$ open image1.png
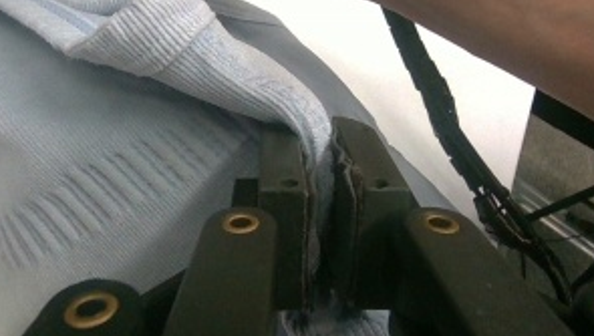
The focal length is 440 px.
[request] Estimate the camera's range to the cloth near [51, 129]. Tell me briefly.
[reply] I'd estimate 14.5 centimetres.
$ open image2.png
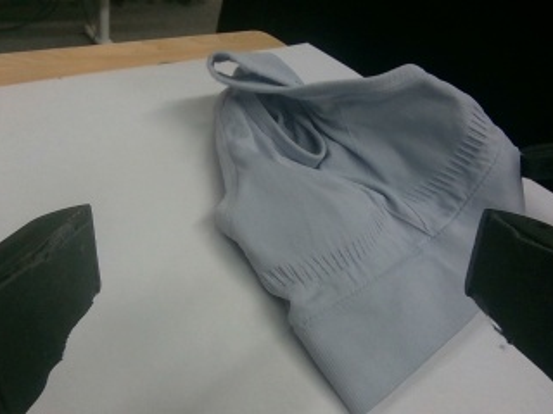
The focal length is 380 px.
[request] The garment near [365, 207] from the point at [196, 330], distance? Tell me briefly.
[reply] Roughly 15.4 centimetres in a straight line.
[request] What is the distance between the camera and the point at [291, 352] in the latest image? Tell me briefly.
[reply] The camera is 22.2 centimetres from the point at [291, 352] in the latest image.
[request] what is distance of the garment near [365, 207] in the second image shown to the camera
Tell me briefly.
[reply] Estimated at 29.0 centimetres.
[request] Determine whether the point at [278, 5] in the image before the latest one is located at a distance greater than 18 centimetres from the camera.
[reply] yes
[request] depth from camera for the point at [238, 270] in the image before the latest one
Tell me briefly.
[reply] The depth is 6.2 centimetres.
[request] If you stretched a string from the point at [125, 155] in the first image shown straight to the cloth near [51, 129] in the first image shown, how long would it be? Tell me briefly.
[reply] About 3.1 centimetres, straight-line.
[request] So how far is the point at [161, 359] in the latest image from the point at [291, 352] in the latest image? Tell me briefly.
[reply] ~7.5 centimetres
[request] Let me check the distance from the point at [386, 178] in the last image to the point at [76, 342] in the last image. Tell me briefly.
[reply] My estimate is 26.3 centimetres.
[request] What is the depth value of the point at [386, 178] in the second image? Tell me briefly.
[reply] Maybe 33.2 centimetres.
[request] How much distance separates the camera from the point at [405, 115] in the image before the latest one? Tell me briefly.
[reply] About 30.2 centimetres from the camera.
